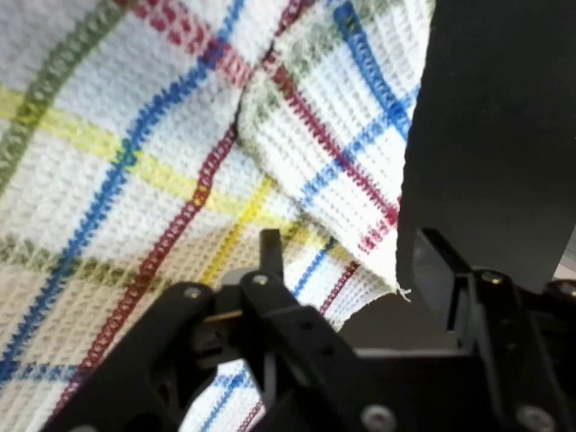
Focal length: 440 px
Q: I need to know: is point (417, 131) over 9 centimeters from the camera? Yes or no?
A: Yes
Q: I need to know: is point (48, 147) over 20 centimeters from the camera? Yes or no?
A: No
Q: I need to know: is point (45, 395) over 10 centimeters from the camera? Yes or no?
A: Yes
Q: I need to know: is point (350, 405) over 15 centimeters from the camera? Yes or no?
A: No
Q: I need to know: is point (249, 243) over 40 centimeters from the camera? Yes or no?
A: No
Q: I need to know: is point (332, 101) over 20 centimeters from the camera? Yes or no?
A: No
